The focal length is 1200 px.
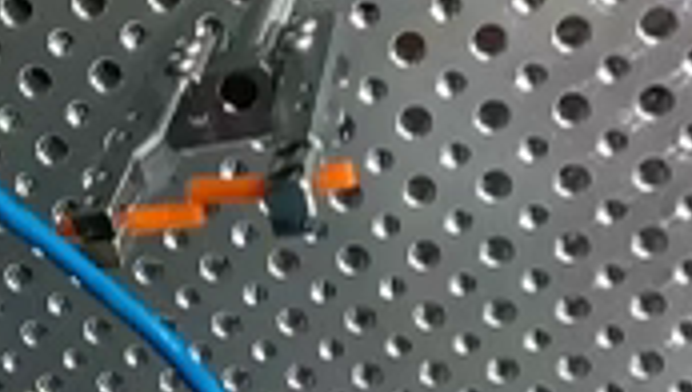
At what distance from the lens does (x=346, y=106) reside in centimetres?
32.0

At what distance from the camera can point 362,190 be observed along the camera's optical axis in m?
0.331

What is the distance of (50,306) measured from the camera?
35.6cm

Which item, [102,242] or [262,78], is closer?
[102,242]

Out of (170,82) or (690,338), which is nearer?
(170,82)

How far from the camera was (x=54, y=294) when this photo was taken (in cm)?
35.3

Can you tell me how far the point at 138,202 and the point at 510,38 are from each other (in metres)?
0.169

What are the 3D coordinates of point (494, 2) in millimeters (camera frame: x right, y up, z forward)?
(36, 47, 305)

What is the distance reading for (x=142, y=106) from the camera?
7.08 inches

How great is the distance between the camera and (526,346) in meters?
0.351

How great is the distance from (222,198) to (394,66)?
6.56 inches

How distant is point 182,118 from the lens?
18.2 cm

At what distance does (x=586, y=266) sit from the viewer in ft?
1.104

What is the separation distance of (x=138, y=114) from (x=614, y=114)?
0.171 m

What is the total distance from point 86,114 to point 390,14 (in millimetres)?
88

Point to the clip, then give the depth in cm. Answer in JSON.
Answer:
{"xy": [238, 126], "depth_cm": 19.0}

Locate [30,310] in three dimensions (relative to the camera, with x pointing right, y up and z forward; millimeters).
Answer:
(-95, -34, 356)

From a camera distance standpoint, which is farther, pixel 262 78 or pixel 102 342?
pixel 102 342
